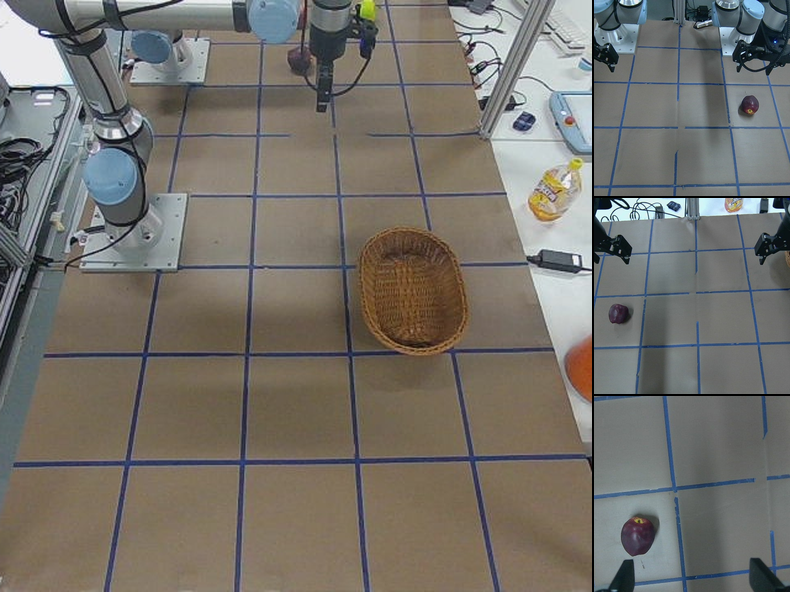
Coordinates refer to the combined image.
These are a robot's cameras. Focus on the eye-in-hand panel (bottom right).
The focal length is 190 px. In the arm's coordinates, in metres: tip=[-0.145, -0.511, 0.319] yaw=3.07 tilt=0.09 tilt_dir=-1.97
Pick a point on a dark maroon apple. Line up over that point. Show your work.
Dark maroon apple: at (637, 536)
Where the gripper would land: (678, 513)
Offset right in the image ≈ -0.093 m
Offset up in the image ≈ -0.040 m
Image right, in the arm's axes = (cos(yaw), sin(yaw)) = (cos(3.07), sin(3.07)) = (-0.997, 0.072)
Image up, in the arm's axes = (-sin(yaw), cos(yaw)) = (-0.072, -0.997)
Move = offset right · image right + offset up · image up = -0.093 · (-0.997, 0.072) + (-0.040) · (-0.072, -0.997) = (0.096, 0.033) m
Goal = tip + move = (-0.145, -0.511) + (0.096, 0.033) = (-0.049, -0.478) m
Distance to move = √(0.096² + 0.033²) = 0.102 m
Lined up before the move (within 0.02 m)? 0.102 ≥ 0.02, so no
